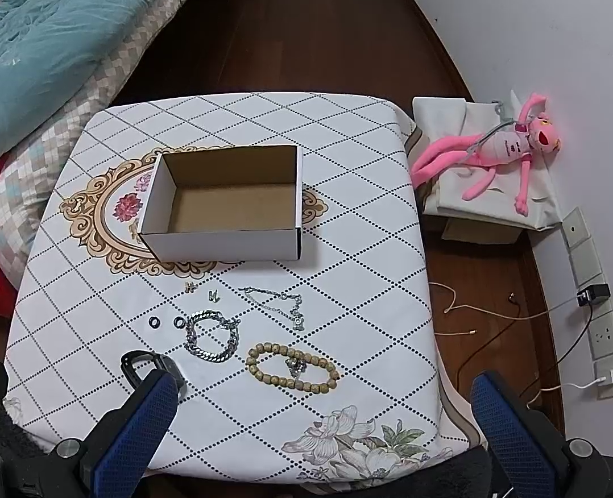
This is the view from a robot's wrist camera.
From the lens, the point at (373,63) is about 1.357 metres away.
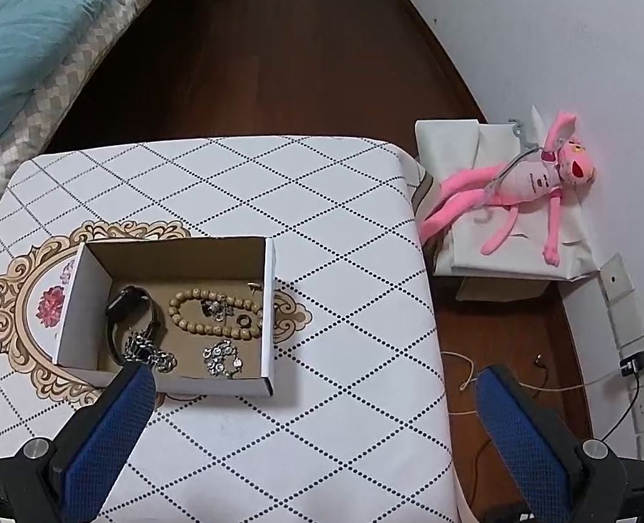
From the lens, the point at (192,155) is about 0.453 metres away.
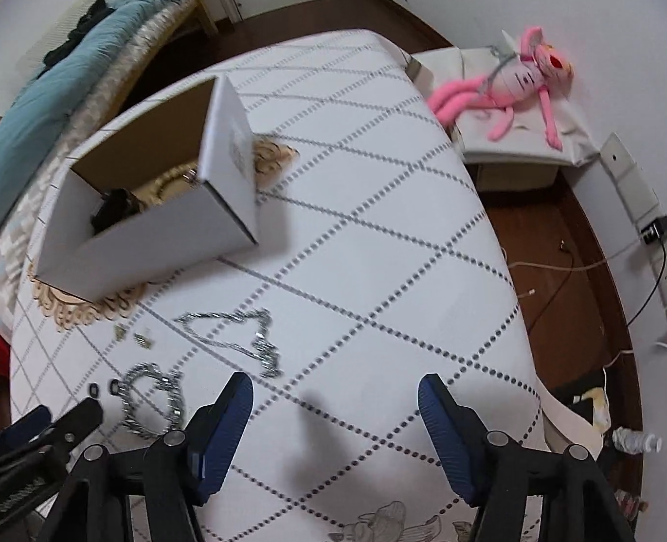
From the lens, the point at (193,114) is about 0.200 metres away.
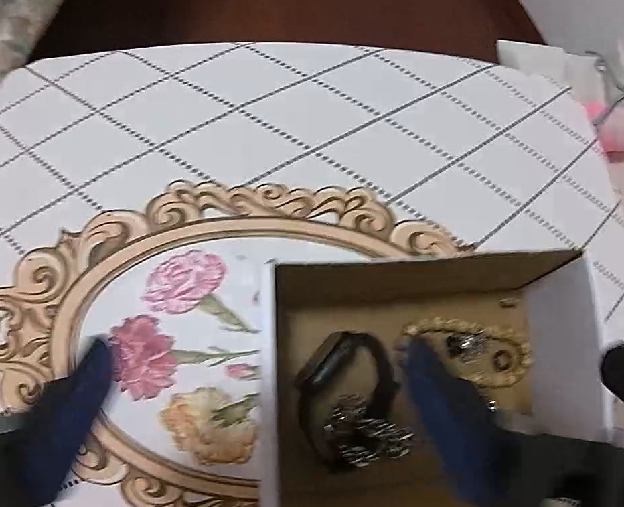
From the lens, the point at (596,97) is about 0.668 metres away.
